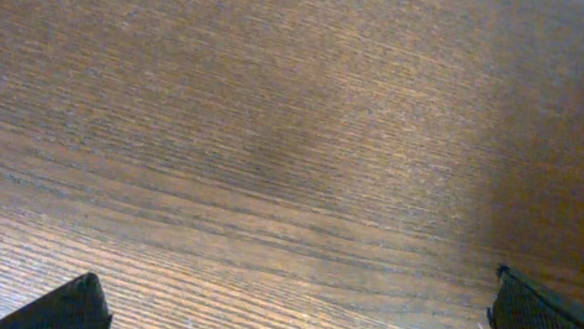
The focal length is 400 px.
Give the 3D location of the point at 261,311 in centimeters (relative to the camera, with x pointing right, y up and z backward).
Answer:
(-1.2, -5.8, -16.0)

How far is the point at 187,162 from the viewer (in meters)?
0.170

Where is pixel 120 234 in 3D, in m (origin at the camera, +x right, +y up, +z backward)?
(-0.069, -0.028, -0.163)

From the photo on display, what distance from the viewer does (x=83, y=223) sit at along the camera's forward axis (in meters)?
0.164

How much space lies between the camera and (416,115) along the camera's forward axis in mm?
179

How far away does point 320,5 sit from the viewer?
188mm

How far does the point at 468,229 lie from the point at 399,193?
33 mm

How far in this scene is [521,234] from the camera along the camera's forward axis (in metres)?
0.170

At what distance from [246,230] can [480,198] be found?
0.335ft

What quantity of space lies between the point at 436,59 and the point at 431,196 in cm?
6.4

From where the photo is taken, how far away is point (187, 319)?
15.8 cm

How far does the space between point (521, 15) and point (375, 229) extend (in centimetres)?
13.0

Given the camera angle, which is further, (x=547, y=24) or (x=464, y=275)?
(x=547, y=24)

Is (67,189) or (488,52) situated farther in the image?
(488,52)

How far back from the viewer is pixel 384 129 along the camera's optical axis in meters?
0.177

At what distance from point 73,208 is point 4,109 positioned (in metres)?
0.053

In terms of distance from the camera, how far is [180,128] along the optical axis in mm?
173

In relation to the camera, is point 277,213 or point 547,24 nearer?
point 277,213

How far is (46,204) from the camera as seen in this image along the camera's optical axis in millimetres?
164

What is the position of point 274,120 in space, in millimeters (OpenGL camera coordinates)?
(-7, 19, -176)

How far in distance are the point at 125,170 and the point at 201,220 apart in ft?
0.127
